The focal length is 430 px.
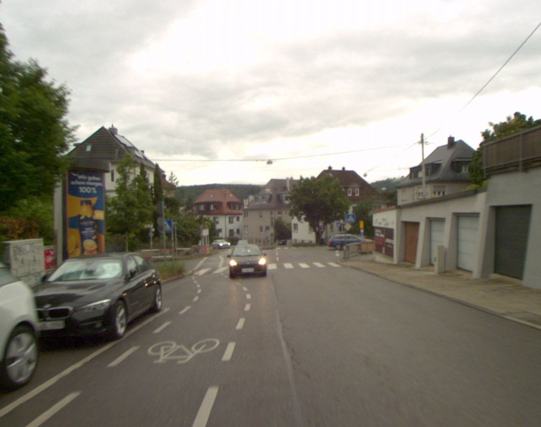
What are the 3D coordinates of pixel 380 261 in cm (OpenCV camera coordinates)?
(733, 326, 2837)

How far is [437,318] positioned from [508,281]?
5.75 m

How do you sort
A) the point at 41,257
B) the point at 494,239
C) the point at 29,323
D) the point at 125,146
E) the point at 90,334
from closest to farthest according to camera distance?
the point at 29,323 < the point at 90,334 < the point at 494,239 < the point at 41,257 < the point at 125,146

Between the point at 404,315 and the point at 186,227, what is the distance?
114 ft

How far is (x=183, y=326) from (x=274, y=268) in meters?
16.6

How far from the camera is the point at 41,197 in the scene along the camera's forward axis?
8.26 meters

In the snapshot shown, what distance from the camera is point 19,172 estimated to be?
23.9 ft

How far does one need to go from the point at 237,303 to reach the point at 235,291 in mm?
2745

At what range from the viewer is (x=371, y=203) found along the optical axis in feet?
208

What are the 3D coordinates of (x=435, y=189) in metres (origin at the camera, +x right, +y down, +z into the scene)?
(21.32, -2.99, 55.71)

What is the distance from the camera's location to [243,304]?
36.1 feet

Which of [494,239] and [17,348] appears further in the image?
[494,239]

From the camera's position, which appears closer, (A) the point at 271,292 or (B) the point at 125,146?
(A) the point at 271,292

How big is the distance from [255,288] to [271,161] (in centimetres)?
1589

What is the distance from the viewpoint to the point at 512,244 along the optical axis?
13271 mm

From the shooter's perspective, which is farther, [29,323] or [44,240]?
[44,240]

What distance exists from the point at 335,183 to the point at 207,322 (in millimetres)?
54748

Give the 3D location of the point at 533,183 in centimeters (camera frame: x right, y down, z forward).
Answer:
(721, -77, 1189)

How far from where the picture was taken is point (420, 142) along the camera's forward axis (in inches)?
1368

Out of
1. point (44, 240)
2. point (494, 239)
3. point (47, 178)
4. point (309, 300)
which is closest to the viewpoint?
point (47, 178)

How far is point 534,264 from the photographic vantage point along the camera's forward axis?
11341mm

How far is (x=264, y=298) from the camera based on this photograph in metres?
12.1

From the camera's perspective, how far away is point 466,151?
58259 millimetres
